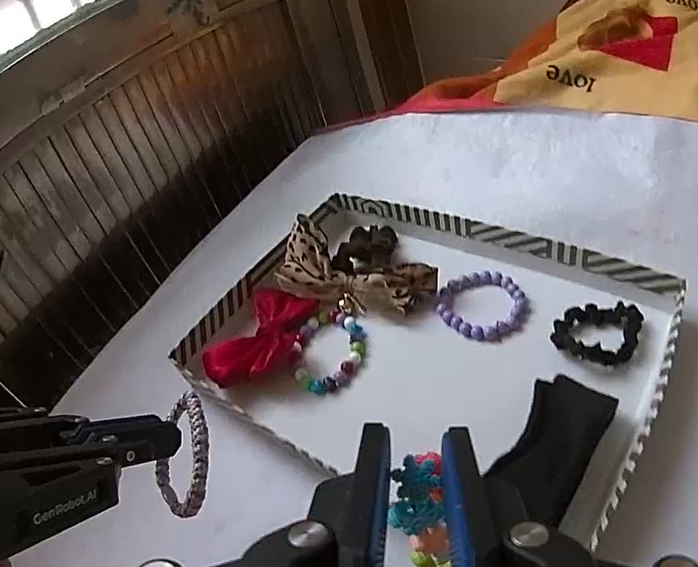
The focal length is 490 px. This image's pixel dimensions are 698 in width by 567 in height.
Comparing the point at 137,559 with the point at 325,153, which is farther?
the point at 325,153

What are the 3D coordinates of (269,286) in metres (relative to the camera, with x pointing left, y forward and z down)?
(0.072, 0.436, 0.002)

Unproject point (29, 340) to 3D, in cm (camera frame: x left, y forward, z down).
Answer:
(38.2, 48.8, 6.0)

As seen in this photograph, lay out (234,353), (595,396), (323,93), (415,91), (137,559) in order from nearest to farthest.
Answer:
1. (595,396)
2. (137,559)
3. (234,353)
4. (323,93)
5. (415,91)

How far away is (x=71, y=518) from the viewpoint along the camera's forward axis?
0.460ft

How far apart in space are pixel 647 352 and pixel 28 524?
1.180 ft

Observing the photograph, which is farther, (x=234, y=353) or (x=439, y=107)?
(x=439, y=107)

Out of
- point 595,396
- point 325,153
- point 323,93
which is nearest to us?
point 595,396

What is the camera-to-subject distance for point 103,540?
301 millimetres

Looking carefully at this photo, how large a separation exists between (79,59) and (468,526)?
579 mm

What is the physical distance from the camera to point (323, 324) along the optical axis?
398 millimetres

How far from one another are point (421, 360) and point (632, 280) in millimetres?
168

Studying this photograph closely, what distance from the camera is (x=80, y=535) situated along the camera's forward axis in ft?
1.01

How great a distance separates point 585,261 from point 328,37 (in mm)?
606

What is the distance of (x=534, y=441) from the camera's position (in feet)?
0.82

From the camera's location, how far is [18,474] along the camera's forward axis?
0.13 m

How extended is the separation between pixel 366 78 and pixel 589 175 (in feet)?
1.78

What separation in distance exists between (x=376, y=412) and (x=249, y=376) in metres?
0.10

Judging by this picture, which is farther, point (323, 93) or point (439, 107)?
point (323, 93)

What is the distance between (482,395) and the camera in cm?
30.9

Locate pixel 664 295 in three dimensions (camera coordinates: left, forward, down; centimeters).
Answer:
(-22.7, 30.1, 0.6)

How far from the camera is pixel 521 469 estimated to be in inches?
9.34

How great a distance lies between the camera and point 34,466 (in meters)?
0.15
